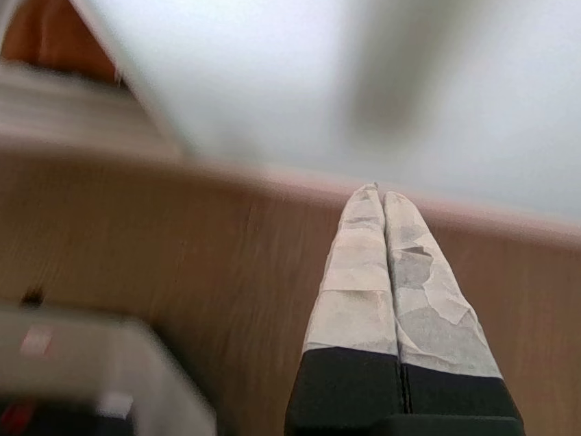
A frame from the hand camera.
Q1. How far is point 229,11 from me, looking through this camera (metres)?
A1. about 0.414 m

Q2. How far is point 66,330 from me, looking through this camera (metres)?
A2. about 0.556 m

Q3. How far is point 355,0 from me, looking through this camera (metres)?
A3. about 0.362 m

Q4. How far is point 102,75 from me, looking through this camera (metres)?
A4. about 0.758 m

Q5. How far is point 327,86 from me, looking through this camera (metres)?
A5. about 0.494 m

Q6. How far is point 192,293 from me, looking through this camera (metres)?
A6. about 0.812 m

